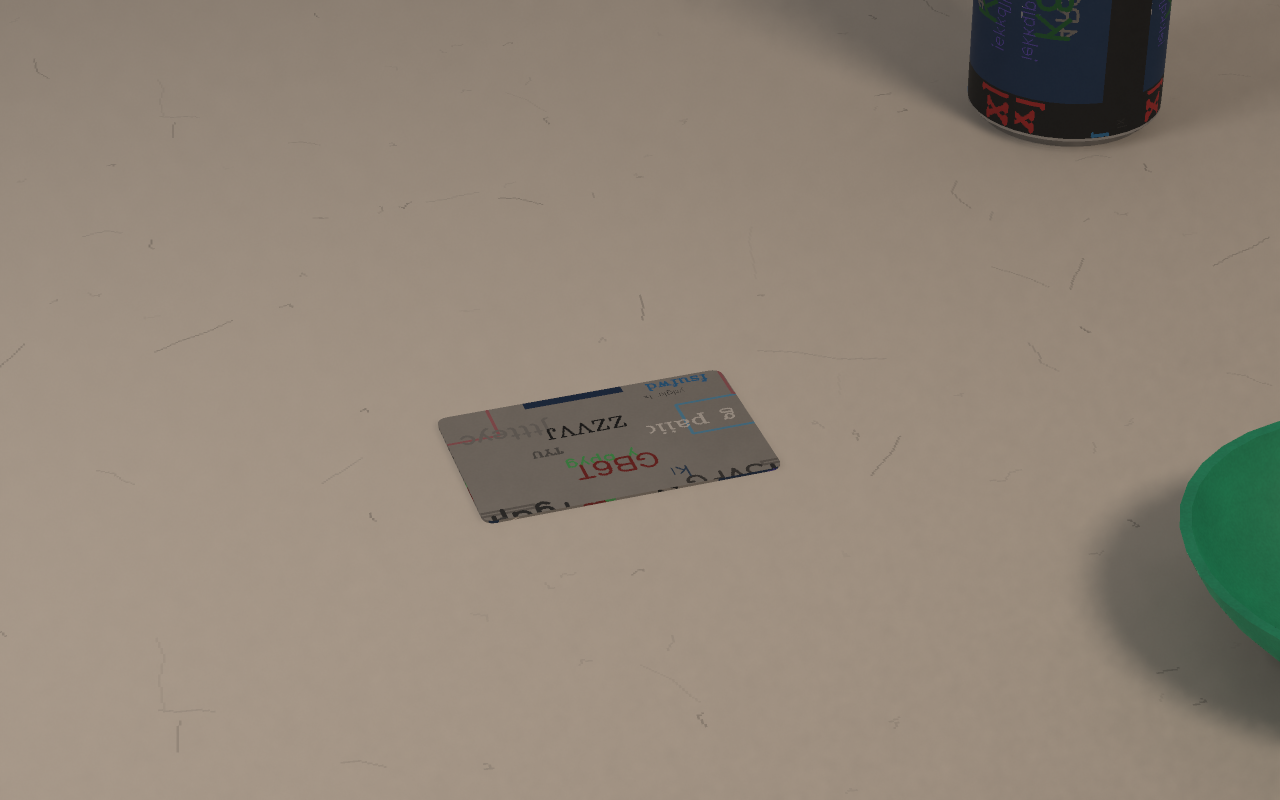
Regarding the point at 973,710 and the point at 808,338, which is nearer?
the point at 973,710

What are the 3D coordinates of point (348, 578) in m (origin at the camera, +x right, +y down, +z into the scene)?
(-0.077, 0.047, 0.725)

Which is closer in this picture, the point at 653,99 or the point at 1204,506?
the point at 1204,506

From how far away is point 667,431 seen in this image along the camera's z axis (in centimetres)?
78.2

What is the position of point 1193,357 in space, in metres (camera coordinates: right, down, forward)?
(0.164, -0.013, 0.815)

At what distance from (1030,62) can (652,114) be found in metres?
0.131

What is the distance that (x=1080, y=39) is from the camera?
90.2 centimetres

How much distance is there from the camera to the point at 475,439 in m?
0.779

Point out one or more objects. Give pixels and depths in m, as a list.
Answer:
- card (605, 446): 0.776 m

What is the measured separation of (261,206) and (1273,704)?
38.1 cm

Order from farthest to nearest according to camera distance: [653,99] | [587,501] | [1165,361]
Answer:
[653,99], [1165,361], [587,501]

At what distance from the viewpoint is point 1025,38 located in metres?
0.909

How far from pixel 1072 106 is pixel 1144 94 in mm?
27

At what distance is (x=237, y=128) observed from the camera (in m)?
0.944

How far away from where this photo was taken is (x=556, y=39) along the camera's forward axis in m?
1.002

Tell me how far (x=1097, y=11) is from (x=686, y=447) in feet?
0.755

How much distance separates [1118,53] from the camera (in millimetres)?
907

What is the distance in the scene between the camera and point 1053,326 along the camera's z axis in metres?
0.830
